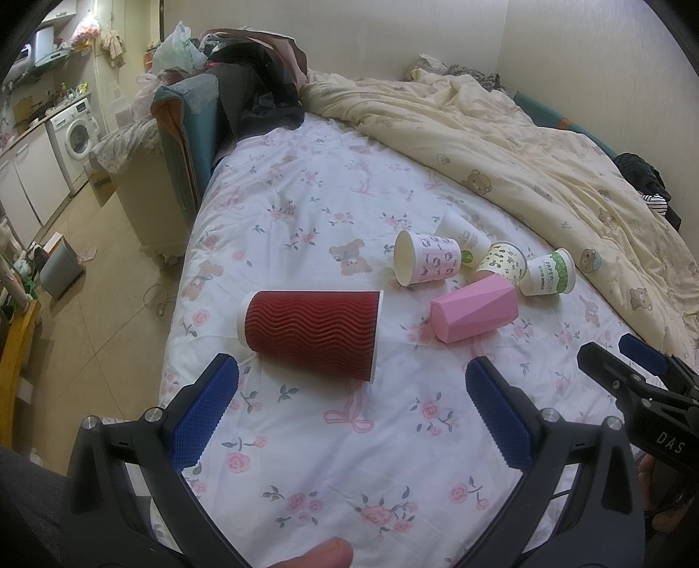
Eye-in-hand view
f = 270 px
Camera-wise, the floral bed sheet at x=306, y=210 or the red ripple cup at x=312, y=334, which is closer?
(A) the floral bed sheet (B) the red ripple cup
B
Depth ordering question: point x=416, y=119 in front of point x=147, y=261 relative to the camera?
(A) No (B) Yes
B
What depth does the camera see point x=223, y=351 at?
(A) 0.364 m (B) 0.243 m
B
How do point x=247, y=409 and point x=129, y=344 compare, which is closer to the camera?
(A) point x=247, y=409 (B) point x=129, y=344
A
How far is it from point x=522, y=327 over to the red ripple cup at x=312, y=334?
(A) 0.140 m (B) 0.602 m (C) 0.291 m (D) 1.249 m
C
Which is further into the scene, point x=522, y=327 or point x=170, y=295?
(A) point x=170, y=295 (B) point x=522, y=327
A
